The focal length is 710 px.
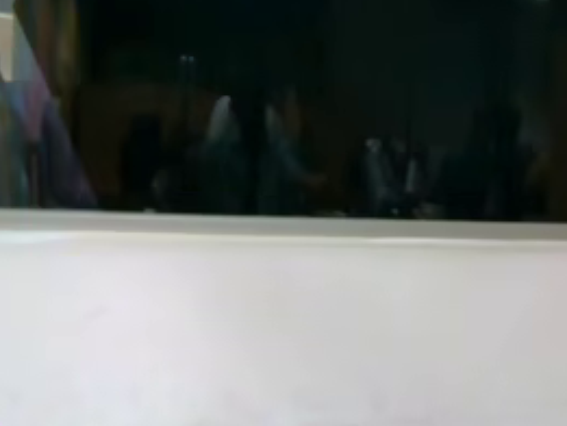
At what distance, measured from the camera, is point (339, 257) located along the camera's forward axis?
798mm

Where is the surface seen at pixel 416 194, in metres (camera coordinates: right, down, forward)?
(0.163, -0.023, 0.853)

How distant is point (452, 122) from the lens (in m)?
0.85

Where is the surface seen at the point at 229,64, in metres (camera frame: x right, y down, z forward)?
(-0.059, -0.167, 0.791)

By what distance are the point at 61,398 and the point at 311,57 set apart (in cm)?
46.1

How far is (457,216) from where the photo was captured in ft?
2.85

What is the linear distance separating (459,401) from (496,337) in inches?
3.48

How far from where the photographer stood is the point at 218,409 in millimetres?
794

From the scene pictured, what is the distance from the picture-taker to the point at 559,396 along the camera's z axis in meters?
0.87

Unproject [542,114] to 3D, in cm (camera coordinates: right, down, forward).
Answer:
(32.9, -12.6, 87.4)

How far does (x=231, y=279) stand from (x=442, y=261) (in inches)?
9.71

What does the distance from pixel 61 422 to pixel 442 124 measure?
1.789 ft

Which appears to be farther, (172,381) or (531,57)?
(531,57)

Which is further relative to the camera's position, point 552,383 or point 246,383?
point 552,383

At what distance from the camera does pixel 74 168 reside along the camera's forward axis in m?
0.78

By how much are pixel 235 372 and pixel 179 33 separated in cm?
37.9

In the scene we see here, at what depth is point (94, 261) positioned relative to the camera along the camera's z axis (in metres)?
0.75

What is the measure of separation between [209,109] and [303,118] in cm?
10.7

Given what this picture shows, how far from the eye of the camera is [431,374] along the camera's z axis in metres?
0.84

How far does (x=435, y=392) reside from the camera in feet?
2.76
